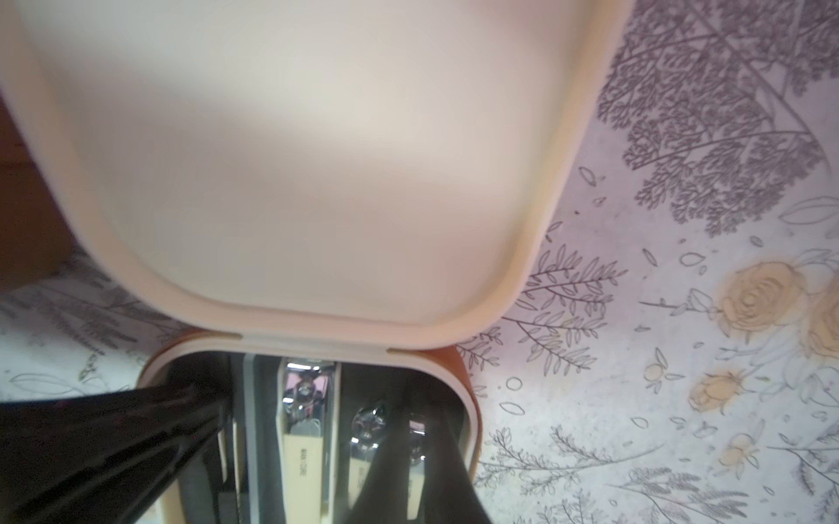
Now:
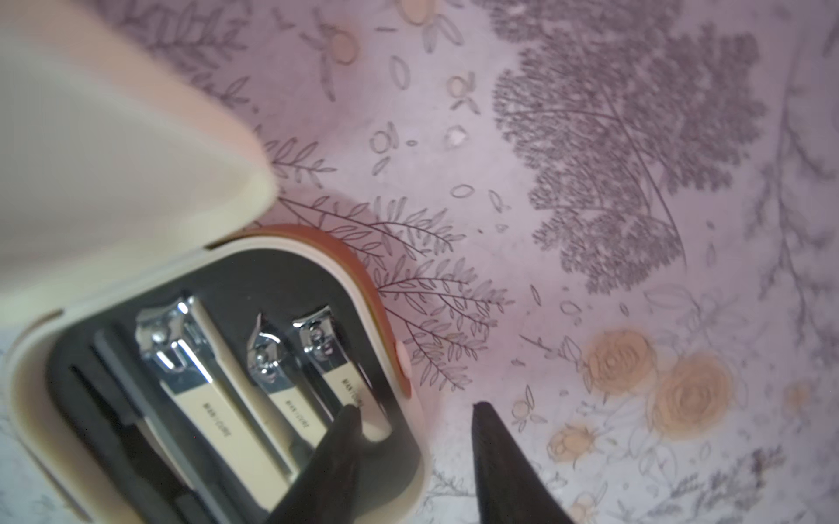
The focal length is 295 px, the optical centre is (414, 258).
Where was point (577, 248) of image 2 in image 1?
[689, 194]
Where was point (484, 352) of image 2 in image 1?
[604, 328]
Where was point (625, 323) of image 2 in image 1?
[760, 255]
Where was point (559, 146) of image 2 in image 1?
[649, 92]
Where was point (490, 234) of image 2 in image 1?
[587, 211]
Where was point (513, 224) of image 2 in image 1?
[611, 193]
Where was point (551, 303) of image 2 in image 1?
[668, 260]
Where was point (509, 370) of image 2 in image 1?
[634, 339]
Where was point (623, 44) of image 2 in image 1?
out of view
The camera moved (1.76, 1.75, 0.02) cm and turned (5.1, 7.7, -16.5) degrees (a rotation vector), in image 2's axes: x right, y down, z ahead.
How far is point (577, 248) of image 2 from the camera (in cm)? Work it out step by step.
In image 1: (689, 194)
Lens distortion: small
With the camera's turn undone = (689, 194) rotated by (-5.1, -7.7, 16.5) degrees = (625, 292)
Parallax in x = 625 - 577 = 48 px
Pixels from centre = 625 - 414 = 211 px
Depth = (focal length × move right - pixels from centre × move ahead) / parallax = (295 × 1.76 - 211 × 0.02) / 48 = (519.2 - 4.22) / 48 = 514.98 / 48 = 10.7 cm
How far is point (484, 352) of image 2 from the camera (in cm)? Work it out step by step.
In image 1: (604, 328)
Lens distortion: small
With the camera's turn undone = (604, 328) rotated by (-5.1, -7.7, 16.5) degrees = (528, 395)
Parallax in x = 528 - 484 = 44 px
Pixels from centre = 528 - 414 = 114 px
Depth = (focal length × move right - pixels from centre × move ahead) / parallax = (295 × 1.76 - 114 × 0.02) / 44 = (519.2 - 2.28) / 44 = 516.92 / 44 = 11.7 cm
